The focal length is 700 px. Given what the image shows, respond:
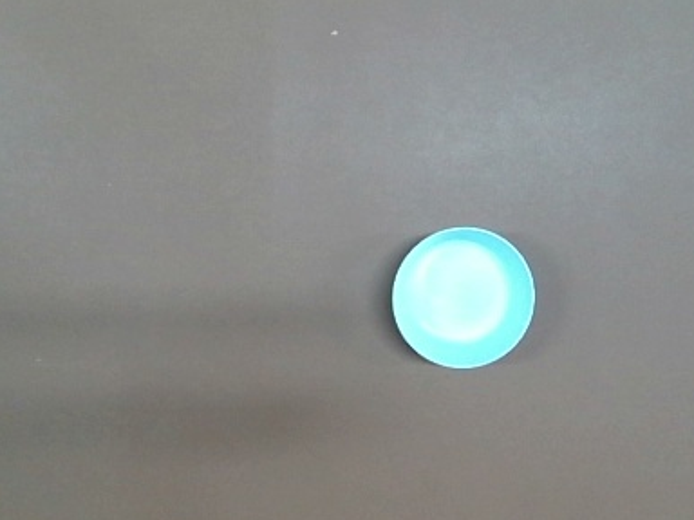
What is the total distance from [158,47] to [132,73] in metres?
0.031

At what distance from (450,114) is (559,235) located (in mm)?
142

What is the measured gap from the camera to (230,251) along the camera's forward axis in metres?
0.629

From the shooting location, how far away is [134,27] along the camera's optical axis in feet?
2.021

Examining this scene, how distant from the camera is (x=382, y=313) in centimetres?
62.7

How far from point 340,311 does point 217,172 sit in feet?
0.533

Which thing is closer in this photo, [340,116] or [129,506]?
[340,116]

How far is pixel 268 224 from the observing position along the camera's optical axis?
62.5 centimetres

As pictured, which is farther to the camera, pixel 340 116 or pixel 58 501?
pixel 58 501

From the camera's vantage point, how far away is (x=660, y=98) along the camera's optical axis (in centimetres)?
59.6

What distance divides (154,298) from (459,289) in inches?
10.74

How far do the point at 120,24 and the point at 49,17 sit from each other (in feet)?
0.198

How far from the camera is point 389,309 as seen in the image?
0.626m

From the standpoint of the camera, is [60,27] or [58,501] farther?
[58,501]

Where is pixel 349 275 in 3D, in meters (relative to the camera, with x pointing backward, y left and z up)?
(-0.625, -0.003, -0.015)

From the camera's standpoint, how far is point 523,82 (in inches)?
23.70

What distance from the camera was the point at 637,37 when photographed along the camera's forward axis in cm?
59.3

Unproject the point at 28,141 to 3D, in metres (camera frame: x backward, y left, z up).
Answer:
(-0.630, 0.277, 0.102)

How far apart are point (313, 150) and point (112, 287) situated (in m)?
0.218

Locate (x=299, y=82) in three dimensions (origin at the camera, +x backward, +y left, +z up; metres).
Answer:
(-0.612, 0.040, 0.151)

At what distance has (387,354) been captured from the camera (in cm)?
63.0
